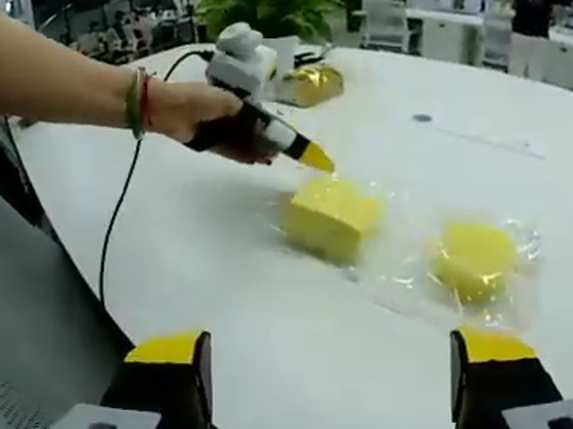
From the lens, the potted plant located at (284, 7) is about 0.758 m away.
The z-distance from the camera to the bagged yellow silicone block located at (330, 220) is 0.329 m.
Width-wise, the bagged yellow silicone block located at (330, 220) comes in at 0.092 m.
